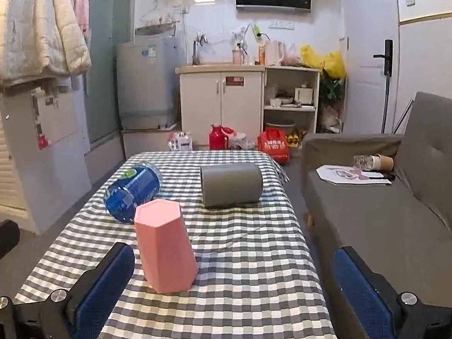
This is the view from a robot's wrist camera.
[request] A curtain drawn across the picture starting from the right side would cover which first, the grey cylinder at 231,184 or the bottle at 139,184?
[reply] The grey cylinder.
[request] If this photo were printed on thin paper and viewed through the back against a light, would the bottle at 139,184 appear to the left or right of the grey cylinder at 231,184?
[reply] Right.
